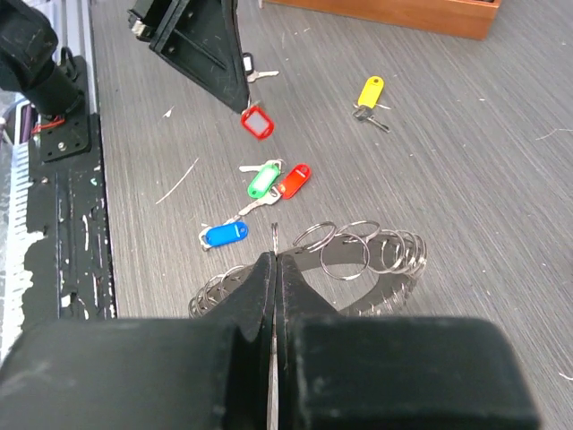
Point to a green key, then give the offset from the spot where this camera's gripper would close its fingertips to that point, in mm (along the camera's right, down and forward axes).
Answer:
(261, 182), offset (-21, -62, 271)

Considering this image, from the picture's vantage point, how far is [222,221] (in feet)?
1.353

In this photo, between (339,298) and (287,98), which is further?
(287,98)

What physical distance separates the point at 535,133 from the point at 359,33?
27.4 centimetres

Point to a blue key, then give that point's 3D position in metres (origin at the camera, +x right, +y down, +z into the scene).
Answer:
(223, 236), at (-0.066, 0.019, 0.396)

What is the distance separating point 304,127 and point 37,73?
1.122ft

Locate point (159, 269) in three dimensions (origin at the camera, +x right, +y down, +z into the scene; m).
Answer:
(-0.138, 0.057, 0.397)

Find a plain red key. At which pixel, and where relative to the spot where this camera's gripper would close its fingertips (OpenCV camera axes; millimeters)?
[293, 180], offset (16, -63, 265)

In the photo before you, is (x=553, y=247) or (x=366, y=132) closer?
(x=553, y=247)

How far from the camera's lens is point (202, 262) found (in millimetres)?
394

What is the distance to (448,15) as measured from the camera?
469 millimetres

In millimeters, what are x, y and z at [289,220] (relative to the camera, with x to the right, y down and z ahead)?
(9, 2, 402)

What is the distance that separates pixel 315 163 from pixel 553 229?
0.262m

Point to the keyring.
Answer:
[357,265]

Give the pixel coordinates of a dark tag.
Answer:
[250,66]

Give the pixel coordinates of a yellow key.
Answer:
(370, 91)

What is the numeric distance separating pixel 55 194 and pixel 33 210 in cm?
3.3

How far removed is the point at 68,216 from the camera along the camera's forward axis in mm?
442

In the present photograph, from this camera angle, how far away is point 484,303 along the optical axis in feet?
1.108

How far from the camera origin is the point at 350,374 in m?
0.032

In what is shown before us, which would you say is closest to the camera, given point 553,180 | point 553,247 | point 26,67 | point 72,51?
point 553,247

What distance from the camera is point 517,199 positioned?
37.7 cm

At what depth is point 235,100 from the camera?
0.300 meters
